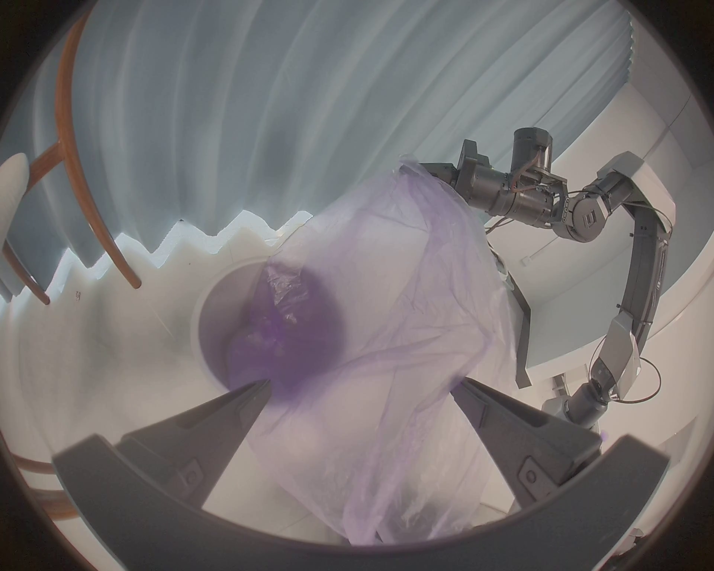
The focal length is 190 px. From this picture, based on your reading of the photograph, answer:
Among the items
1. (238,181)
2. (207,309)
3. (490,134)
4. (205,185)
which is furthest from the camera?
(490,134)

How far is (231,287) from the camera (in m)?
0.266

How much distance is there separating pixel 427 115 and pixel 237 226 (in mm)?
695

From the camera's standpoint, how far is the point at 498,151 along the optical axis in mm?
690

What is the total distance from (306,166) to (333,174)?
11.2 centimetres

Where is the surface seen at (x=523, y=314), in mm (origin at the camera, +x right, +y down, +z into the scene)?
(1637, 276, 1508)

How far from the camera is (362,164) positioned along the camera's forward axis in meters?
0.528

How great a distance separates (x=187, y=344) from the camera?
1.107 feet

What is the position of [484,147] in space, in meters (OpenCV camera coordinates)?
(0.569, -0.618, 0.636)

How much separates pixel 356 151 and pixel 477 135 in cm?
52.5

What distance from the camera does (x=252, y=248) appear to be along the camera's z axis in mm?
547

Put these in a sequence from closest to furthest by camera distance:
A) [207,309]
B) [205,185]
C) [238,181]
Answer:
[207,309], [205,185], [238,181]

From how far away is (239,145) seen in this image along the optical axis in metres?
0.330

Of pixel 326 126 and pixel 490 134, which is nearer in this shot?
pixel 326 126

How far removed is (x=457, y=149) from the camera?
610mm

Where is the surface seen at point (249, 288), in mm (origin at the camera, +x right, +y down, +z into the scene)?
(-183, 3, 305)

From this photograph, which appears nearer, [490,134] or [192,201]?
[192,201]

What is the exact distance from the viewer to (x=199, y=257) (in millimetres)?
444

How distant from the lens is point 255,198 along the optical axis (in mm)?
514

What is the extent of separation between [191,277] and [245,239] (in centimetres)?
20.5

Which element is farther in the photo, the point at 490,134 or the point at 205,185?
the point at 490,134

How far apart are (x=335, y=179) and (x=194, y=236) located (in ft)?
1.558

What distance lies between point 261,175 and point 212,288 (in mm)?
399
